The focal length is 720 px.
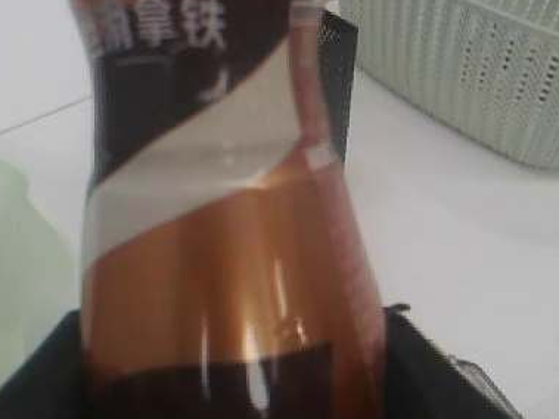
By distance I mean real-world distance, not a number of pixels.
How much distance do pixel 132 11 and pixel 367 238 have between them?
297mm

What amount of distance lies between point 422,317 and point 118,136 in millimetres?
269

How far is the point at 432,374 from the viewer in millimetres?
99

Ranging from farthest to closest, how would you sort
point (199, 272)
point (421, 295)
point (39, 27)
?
point (39, 27), point (421, 295), point (199, 272)

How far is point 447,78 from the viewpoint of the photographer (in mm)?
421

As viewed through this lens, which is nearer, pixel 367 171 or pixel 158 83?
pixel 158 83

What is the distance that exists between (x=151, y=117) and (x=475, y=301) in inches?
11.27

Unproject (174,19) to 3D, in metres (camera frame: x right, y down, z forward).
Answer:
(-0.013, -0.024, 0.089)

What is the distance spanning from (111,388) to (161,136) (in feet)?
0.109

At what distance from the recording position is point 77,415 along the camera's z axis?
9.7 cm

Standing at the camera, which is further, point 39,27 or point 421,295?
point 39,27

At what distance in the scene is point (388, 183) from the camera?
40.9cm

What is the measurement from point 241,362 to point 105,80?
0.135ft

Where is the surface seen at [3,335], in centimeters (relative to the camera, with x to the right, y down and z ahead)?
(-12.2, 5.6, 31.8)

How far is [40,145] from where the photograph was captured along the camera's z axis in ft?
1.406

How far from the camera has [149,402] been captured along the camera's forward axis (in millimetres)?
91

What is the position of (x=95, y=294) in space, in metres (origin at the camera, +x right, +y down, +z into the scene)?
(-0.025, 0.011, 0.097)

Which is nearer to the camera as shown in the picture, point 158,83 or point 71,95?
point 158,83

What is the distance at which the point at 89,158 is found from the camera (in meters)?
0.421

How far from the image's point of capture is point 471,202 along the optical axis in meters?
0.404

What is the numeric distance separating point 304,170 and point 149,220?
2.2cm

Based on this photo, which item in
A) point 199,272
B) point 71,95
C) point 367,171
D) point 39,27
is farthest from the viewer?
point 39,27

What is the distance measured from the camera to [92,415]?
0.321ft
